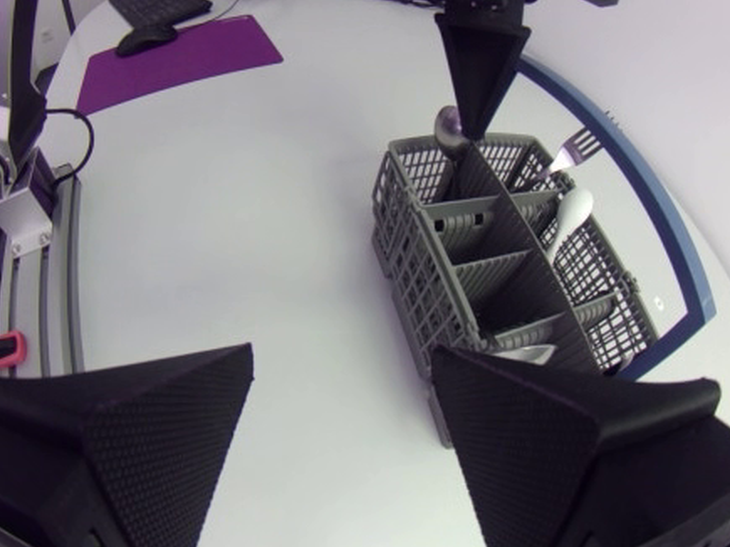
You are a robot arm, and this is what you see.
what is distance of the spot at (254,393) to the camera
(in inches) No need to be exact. The camera is 11 in from the spot at (254,393).
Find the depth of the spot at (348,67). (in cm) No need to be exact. I'd estimate 54 cm.
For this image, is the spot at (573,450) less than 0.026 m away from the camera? No
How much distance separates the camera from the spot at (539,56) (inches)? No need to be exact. About 27 in.
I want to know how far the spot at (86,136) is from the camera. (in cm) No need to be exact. Maybe 40 cm.
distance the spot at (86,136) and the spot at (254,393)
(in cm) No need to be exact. Around 43 cm, point to point.
